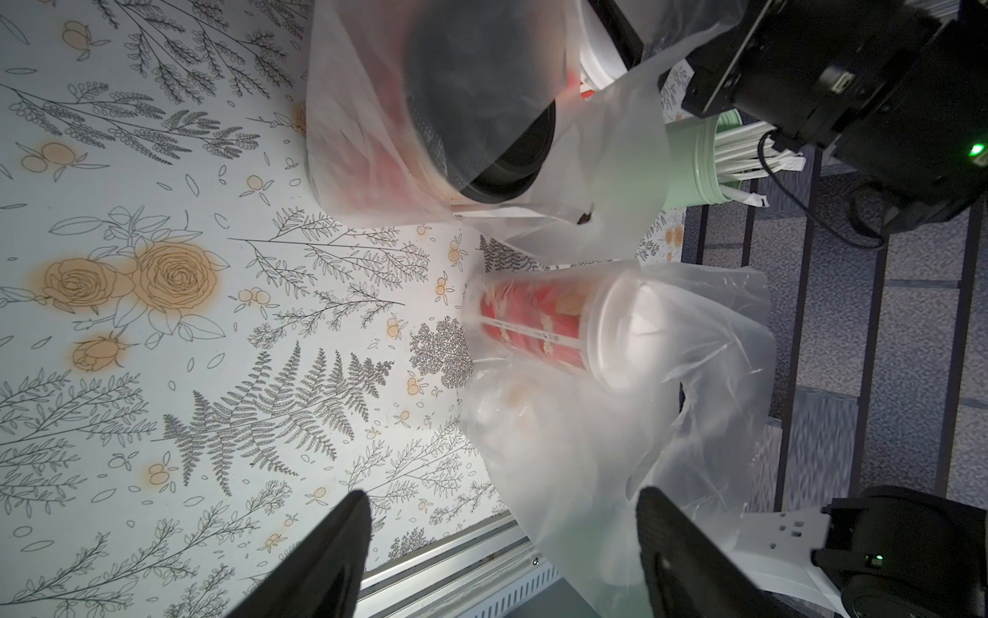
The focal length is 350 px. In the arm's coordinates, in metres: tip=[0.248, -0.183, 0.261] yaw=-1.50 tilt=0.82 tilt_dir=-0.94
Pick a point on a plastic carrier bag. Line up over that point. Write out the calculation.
Plastic carrier bag: pixel (588, 342)
Spot straight below the gripper: (294, 359)
Gap right in the picture: about 0.151 m
Gap up in the picture: about 0.016 m
Picture right, in the arm's axes = (cos(yaw), sin(yaw)) = (cos(-1.50), sin(-1.50)) = (0.071, -0.997)
Picture up, in the arm's axes = (-sin(yaw), cos(yaw)) = (0.997, 0.071)
Move = gap right * picture right + gap up * picture up = 0.151 * (0.071, -0.997) + 0.016 * (0.997, 0.071) = (0.027, -0.149) m
Goal = tip + move = (0.248, -0.183) + (0.027, -0.149) = (0.275, -0.332) m
Distance to move = sqrt(0.027^2 + (-0.149)^2) = 0.151 m
Lined up already (within 0.02 m)? 0.151 >= 0.02, so no
